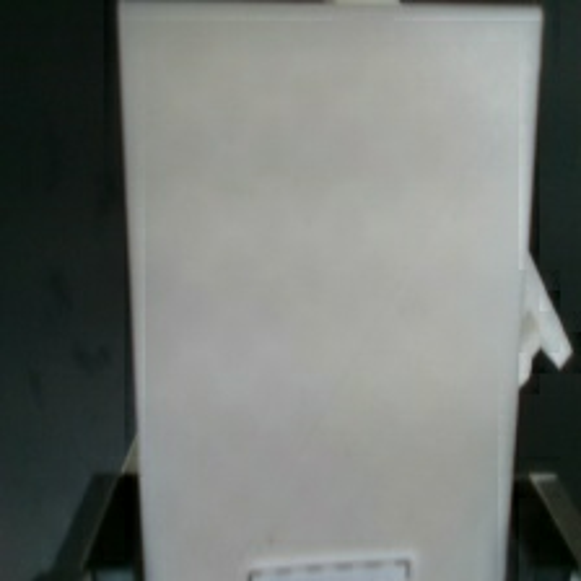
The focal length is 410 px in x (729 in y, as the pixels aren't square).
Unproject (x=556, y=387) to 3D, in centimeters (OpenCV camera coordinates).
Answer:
(15.5, 3.4, 24.4)

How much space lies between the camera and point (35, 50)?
0.702 ft

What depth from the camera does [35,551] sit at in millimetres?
257

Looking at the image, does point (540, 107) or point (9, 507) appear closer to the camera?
point (540, 107)

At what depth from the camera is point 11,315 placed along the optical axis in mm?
235

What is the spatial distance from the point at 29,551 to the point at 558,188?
33.7 cm

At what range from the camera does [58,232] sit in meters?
0.228

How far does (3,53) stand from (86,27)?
1.79 inches

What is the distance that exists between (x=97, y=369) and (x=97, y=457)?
0.106ft

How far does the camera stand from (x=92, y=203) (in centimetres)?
22.6

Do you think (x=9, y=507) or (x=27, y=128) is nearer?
(x=27, y=128)

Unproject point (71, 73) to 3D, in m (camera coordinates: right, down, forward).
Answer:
(-0.117, -0.063, 0.216)

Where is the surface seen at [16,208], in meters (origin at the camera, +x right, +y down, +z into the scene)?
(-0.153, -0.024, 0.226)

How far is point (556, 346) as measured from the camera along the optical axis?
0.240 meters

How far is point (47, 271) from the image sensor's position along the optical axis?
0.231 metres

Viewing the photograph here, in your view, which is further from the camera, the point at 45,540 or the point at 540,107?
the point at 45,540

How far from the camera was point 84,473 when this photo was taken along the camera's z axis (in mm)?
250

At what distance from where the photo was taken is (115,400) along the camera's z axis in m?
0.244

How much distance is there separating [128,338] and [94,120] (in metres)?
0.070
